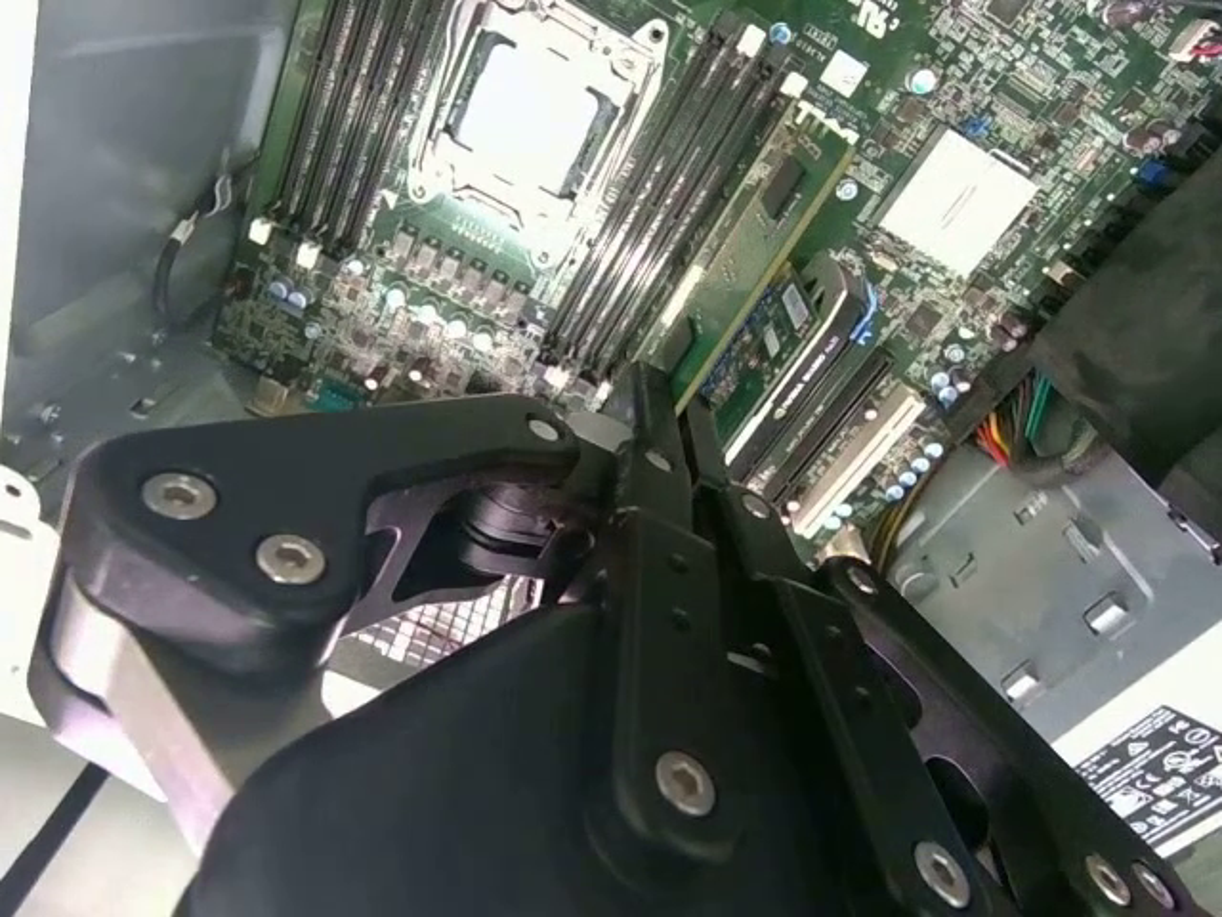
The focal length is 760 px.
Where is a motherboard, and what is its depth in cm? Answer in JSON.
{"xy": [621, 186], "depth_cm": 29.9}
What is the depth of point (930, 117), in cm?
27.9
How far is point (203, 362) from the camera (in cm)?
30.2
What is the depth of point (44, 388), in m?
0.225
